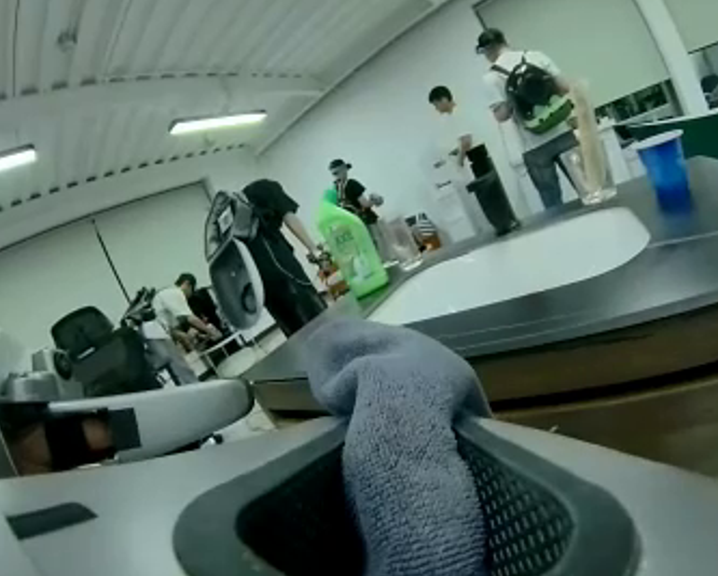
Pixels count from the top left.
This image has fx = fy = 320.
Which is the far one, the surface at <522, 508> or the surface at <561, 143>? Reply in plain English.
The surface at <561, 143> is farther.
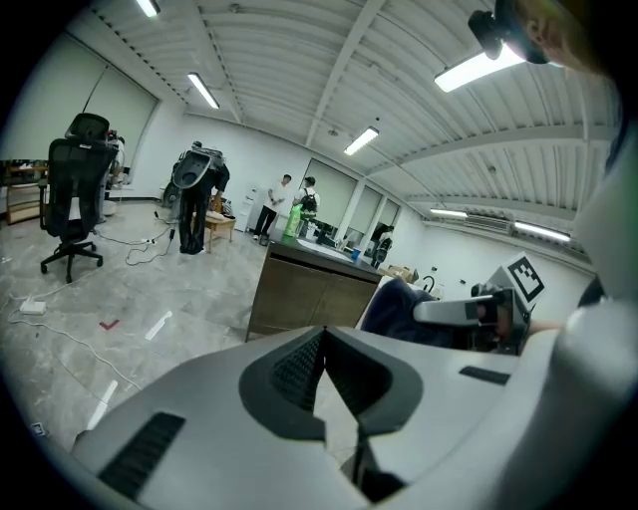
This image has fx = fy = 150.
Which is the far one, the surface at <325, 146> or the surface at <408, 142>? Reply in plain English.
The surface at <325, 146> is farther.
